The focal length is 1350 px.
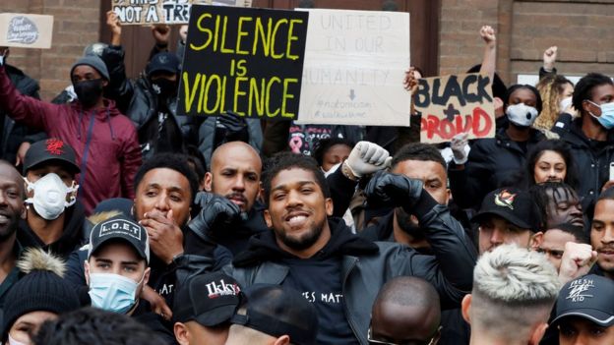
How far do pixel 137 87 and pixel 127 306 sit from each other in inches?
157

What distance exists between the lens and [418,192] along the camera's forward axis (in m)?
5.95

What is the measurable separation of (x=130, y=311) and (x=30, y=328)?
0.90 meters

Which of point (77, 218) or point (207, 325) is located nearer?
point (207, 325)

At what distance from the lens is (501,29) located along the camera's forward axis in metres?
12.0

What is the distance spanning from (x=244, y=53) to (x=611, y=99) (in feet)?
8.17

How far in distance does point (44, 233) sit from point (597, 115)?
12.6 feet

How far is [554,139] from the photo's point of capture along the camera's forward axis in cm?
858

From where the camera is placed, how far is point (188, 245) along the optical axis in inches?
248

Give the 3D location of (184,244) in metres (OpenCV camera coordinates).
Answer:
(-0.59, 0.34, 6.48)

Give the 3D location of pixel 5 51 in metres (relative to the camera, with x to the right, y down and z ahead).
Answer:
(-2.05, -0.82, 9.20)

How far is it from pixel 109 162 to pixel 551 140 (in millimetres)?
2817

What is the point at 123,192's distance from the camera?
28.9ft

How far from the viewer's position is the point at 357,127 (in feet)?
30.9

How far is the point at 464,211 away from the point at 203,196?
5.97ft

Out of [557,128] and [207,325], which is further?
[557,128]

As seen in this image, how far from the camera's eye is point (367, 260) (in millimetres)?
6055

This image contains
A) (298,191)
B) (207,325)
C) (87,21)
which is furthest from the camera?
(87,21)

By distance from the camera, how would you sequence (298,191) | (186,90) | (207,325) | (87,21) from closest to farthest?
1. (207,325)
2. (298,191)
3. (186,90)
4. (87,21)

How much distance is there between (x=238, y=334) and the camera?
15.0 feet

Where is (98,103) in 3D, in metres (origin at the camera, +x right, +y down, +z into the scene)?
(-1.37, -0.45, 8.91)

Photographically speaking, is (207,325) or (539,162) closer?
(207,325)

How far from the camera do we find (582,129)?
8.97 meters
